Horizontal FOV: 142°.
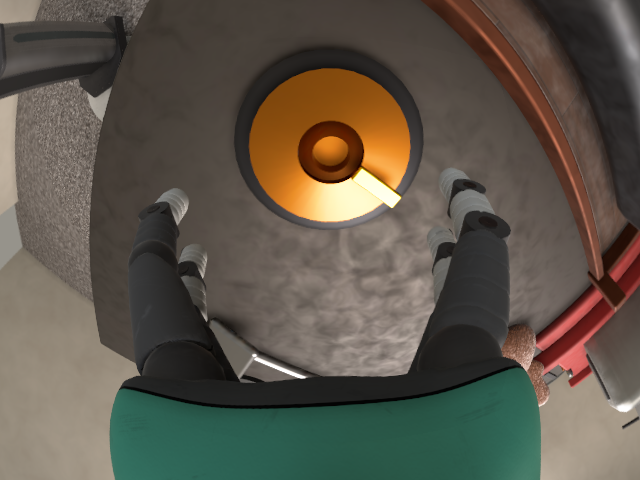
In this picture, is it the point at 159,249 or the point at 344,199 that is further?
the point at 344,199

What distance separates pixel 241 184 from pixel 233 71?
0.603ft

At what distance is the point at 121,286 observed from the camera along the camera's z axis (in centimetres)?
55.7

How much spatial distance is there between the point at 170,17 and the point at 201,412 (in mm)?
470

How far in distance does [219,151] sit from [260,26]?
205 millimetres

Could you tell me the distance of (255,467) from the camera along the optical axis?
0.85 inches

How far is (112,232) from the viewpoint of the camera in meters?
0.46

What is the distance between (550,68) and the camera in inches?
9.87

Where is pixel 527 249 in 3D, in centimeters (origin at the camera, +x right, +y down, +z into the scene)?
(50.5, 2.3, 48.8)

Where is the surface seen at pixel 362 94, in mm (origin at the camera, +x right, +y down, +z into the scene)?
(55, -188, 295)

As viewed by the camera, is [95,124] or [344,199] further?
[95,124]

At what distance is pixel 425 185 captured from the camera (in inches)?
16.08

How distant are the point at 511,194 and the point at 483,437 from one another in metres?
0.54

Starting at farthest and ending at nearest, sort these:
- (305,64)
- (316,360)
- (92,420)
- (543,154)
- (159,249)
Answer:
(92,420) → (316,360) → (543,154) → (305,64) → (159,249)

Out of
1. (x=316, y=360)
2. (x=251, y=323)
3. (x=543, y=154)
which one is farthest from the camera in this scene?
(x=316, y=360)

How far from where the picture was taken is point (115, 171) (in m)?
0.38

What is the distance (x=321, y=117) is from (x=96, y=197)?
50.1 cm

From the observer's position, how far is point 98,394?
1.33 meters

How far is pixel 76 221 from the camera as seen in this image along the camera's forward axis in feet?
4.32

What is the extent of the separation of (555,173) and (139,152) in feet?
2.70

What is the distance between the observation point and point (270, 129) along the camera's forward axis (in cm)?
32.1

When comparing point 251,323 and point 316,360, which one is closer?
point 251,323

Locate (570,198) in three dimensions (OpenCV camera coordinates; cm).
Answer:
(55.1, -9.1, 37.3)
